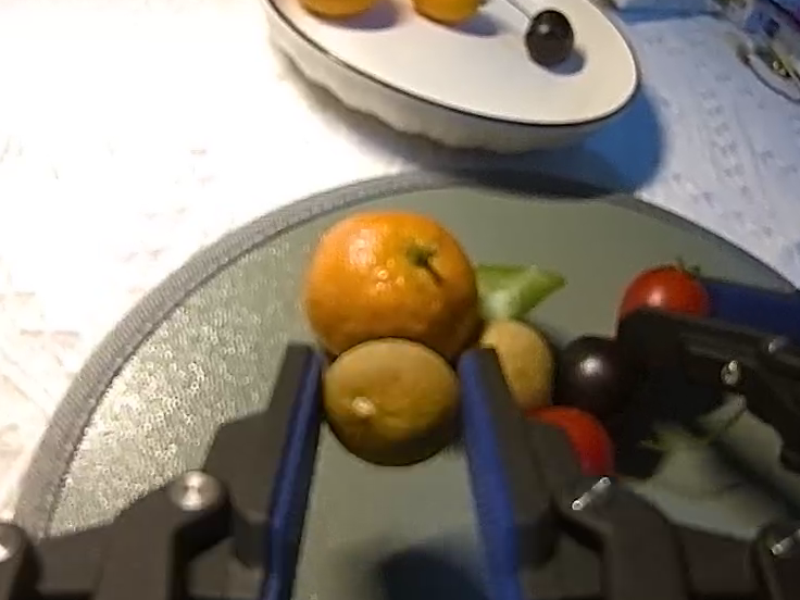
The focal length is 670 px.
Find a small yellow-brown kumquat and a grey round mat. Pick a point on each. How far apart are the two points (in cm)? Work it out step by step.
Small yellow-brown kumquat: pixel (388, 402), depth ≈ 11.2 cm
Grey round mat: pixel (129, 392), depth ≈ 15.0 cm
Difference across the image ≈ 6.4 cm
Depth difference = 15.0 − 11.2 = 3.8 cm
Distance = √(difference across the image² + depth difference²) = √(6.4² + 3.8²) = 7.4 cm
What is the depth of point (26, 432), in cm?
13.5
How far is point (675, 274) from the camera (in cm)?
19.2
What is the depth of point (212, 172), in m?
0.215
